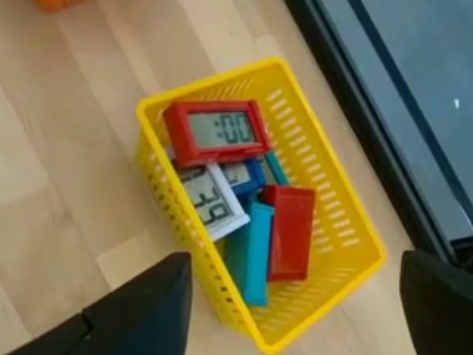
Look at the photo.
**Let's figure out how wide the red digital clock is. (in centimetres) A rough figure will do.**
4 cm

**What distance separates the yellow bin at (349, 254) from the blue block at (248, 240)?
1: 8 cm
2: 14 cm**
1: 8 cm

